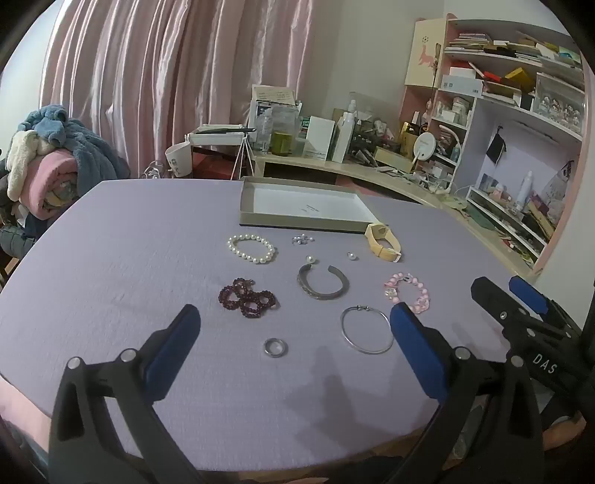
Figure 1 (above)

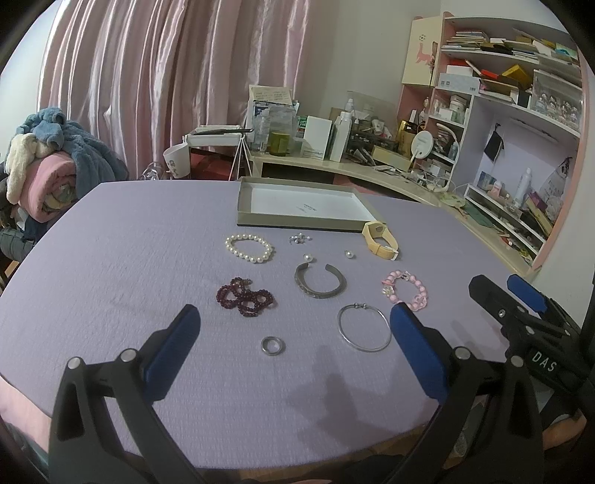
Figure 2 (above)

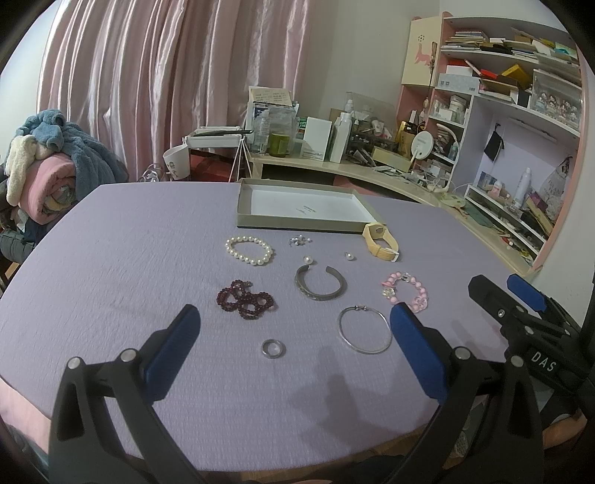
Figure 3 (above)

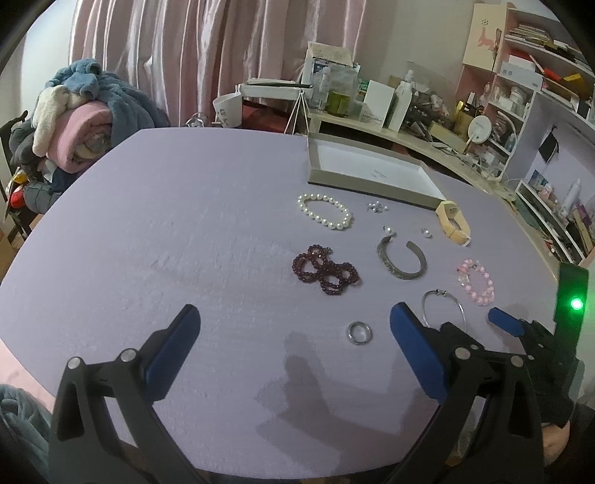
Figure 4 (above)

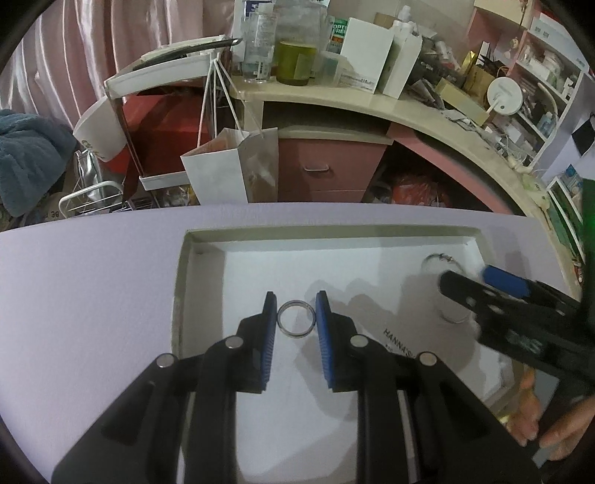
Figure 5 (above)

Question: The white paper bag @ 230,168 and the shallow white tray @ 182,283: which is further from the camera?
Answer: the white paper bag

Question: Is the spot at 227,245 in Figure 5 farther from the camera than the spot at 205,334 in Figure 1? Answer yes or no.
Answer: no

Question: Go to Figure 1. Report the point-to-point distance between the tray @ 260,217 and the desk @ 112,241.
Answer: 10.7 inches

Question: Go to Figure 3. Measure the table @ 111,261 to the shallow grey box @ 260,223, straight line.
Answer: 10.5 inches

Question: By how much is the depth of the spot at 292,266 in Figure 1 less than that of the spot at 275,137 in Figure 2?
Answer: 20.5 inches

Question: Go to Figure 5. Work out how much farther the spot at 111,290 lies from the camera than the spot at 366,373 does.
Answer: 3.2 inches

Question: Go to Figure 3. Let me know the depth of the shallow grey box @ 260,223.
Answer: 15.8 inches

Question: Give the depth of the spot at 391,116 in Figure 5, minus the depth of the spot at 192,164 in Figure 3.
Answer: -14.6 inches

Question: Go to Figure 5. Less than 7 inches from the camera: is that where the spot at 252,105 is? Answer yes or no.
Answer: no

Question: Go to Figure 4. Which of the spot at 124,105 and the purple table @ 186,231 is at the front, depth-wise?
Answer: the purple table @ 186,231

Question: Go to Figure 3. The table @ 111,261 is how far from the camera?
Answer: 10.6 inches

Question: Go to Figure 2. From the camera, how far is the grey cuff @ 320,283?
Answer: 12.3 inches

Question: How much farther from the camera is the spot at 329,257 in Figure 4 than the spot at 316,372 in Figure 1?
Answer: 1.9 inches

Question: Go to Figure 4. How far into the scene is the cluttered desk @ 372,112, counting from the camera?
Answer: 31.5 inches

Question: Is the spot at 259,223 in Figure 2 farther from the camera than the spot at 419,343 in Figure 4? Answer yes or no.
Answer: yes

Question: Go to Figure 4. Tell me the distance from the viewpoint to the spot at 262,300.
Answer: 7.9 inches

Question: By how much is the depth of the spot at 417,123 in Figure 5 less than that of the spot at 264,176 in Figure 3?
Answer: 19.0 inches

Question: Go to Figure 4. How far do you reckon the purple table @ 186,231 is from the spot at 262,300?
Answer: 4.8 inches

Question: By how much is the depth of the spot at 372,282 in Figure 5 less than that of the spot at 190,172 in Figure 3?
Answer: 23.6 inches

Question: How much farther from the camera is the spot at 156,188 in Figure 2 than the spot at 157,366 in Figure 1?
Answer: 16.5 inches

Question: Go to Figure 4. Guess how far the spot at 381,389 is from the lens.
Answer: 6.0 inches

